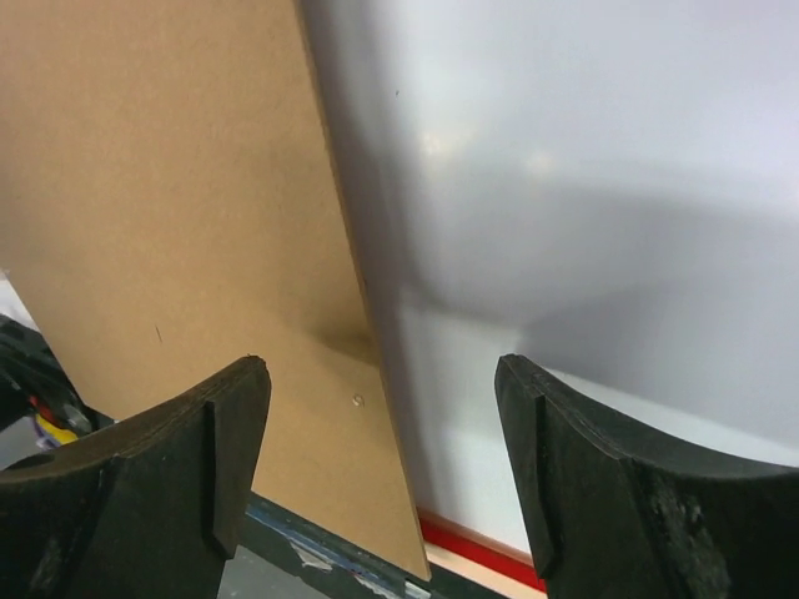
Is the brown backing board at (164, 187) beyond where the jaws end up after a 10 cm advance along their pointing direction? nope
Is the white sheet at (587, 187) less than 12 cm from where the fingers end? yep
State whether the brown backing board at (164, 187) appears left or right of the gripper. left
